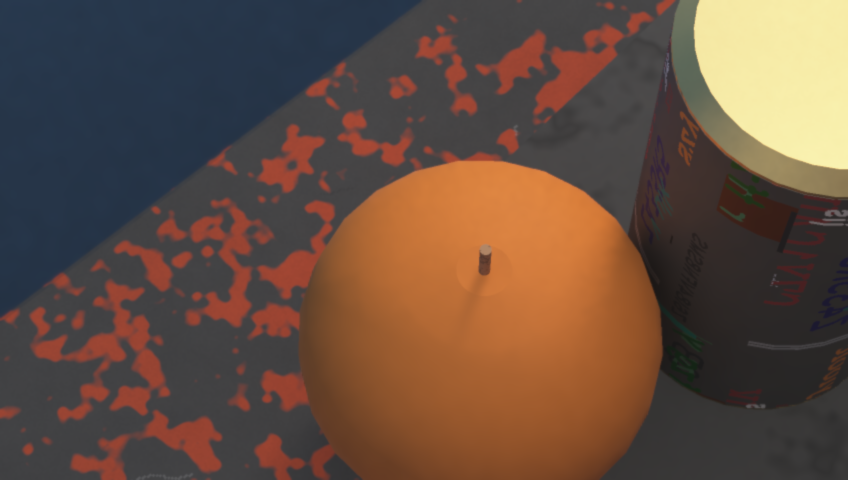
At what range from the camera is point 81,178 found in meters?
1.17

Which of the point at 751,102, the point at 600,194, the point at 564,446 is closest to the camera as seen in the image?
the point at 751,102

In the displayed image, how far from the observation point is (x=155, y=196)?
4.106 feet

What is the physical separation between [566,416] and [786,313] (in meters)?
0.06

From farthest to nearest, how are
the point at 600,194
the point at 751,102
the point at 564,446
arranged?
the point at 600,194
the point at 564,446
the point at 751,102

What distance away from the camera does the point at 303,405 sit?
49.0 centimetres

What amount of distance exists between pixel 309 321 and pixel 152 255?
83 mm

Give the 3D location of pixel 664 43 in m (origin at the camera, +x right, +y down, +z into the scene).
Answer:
(0.065, -0.053, 0.534)

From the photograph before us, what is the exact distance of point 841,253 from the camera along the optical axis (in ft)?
1.32

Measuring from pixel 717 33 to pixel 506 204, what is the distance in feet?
0.21

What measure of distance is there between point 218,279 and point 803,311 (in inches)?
6.09

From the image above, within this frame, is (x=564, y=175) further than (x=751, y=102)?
Yes

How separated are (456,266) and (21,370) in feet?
0.44

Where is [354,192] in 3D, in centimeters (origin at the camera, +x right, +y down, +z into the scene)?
(-1.8, -1.2, 51.6)

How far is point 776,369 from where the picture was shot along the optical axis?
1.510ft

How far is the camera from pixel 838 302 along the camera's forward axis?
0.43 meters

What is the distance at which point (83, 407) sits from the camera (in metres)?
0.49

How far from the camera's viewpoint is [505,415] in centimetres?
41.6

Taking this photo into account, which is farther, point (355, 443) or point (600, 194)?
point (600, 194)

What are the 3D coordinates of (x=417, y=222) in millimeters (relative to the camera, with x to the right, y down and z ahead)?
(-1, -4, 429)

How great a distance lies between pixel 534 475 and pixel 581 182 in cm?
11.3

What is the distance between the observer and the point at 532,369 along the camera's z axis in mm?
416
